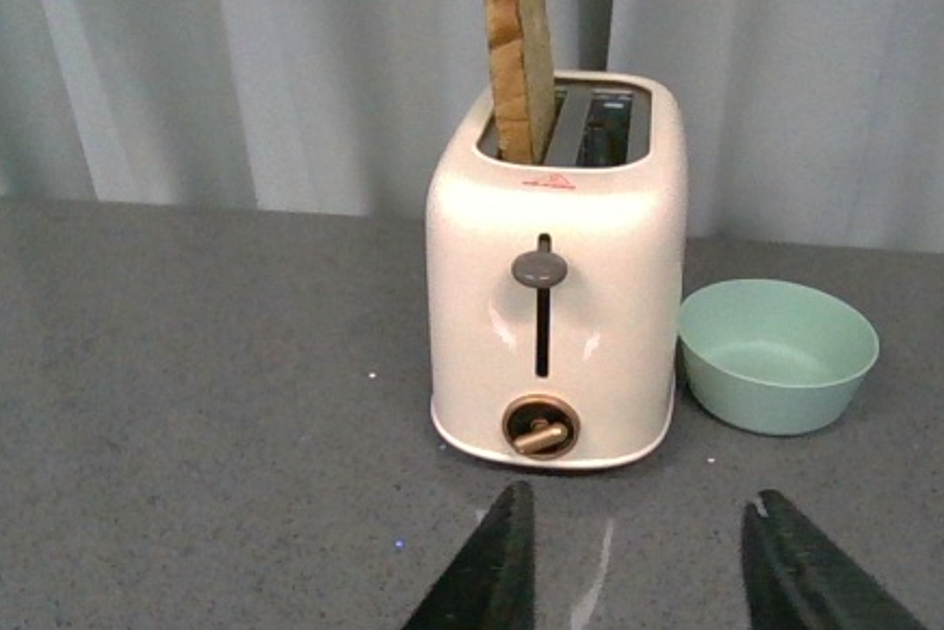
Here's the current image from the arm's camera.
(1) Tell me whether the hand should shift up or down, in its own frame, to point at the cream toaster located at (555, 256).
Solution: down
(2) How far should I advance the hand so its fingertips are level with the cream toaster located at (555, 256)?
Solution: about 263 mm
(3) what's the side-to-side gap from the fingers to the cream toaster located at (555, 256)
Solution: 9 mm left
